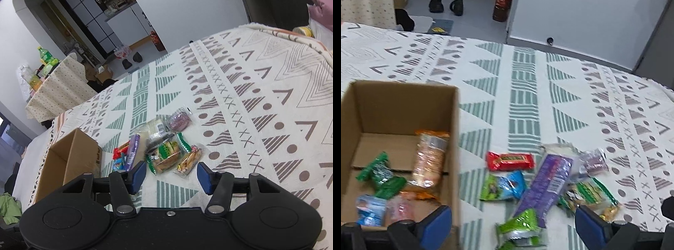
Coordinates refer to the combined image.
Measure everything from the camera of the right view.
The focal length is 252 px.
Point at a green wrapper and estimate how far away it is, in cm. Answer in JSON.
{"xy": [380, 176], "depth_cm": 27.7}
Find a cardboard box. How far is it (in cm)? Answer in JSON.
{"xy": [382, 157], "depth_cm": 30.0}
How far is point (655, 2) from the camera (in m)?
1.242
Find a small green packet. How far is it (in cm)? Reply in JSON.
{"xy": [518, 230], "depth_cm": 27.4}
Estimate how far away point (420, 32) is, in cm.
152.8
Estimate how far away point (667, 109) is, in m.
0.564
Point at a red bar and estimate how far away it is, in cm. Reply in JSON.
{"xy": [510, 160], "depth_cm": 36.8}
